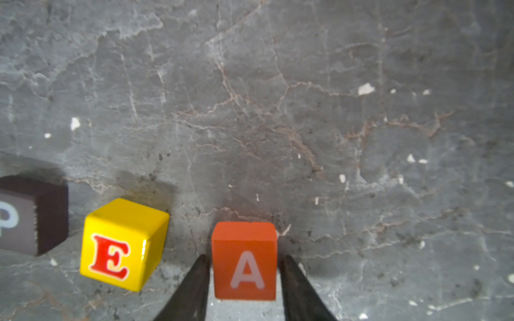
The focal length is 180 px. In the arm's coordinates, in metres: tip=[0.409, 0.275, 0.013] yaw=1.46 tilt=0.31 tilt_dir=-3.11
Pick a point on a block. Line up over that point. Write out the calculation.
Block: at (245, 281)
Going straight down, the gripper lands at: (248, 262)
Offset right in the image ~ 0.000 m
Offset up in the image ~ 0.002 m
Image right, in the arm's axes = (cos(yaw), sin(yaw)) = (cos(1.46), sin(1.46)) = (0.111, 0.994)
Image up, in the arm's axes = (-sin(yaw), cos(yaw)) = (-0.994, 0.111)
Move = offset right * image right + offset up * image up = 0.000 * (0.111, 0.994) + 0.002 * (-0.994, 0.111) = (-0.002, 0.000) m
New position = tip + move = (0.409, 0.275) + (-0.002, 0.000) = (0.407, 0.275) m
Length of the move = sqrt((-0.002)**2 + 0.000**2) = 0.002 m
Lined up already (within 0.02 m)? 0.002 < 0.02, so yes
